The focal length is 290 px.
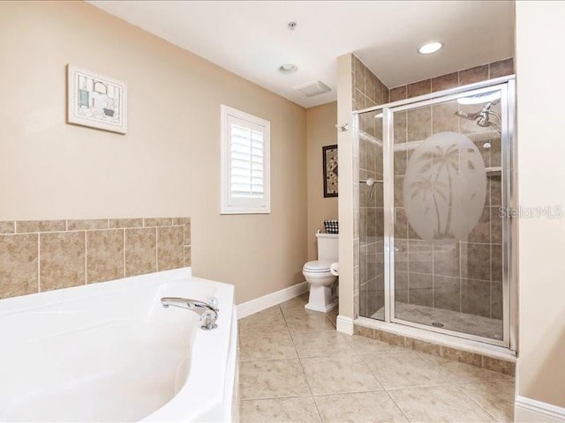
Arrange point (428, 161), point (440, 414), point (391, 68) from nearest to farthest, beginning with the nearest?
1. point (440, 414)
2. point (428, 161)
3. point (391, 68)

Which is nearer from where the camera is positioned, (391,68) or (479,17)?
(479,17)

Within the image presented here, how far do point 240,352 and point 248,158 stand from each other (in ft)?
5.70

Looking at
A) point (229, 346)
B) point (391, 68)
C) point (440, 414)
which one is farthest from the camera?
point (391, 68)

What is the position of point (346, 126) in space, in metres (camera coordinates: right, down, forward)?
(0.54, -0.72, 2.43)

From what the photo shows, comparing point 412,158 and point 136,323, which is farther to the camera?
point 412,158

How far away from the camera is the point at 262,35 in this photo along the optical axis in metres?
2.14

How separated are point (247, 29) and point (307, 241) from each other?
2425 millimetres

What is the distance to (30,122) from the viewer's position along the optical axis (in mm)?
1564

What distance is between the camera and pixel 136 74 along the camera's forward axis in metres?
2.02

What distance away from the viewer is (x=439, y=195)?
217cm

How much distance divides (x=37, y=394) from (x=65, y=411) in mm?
180

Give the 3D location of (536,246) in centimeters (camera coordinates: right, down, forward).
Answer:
(124, 17, 140)

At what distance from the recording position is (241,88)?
2.82m

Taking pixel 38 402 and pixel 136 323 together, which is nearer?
pixel 38 402

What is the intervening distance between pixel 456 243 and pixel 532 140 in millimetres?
1058

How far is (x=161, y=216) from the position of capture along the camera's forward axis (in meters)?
2.15

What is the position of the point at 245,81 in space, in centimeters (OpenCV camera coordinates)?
(-37, -130, 287)

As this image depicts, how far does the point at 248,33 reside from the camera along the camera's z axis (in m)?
2.11

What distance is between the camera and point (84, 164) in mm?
1770

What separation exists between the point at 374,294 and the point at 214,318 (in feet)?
5.30

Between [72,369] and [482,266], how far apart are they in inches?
112

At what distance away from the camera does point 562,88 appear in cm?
134
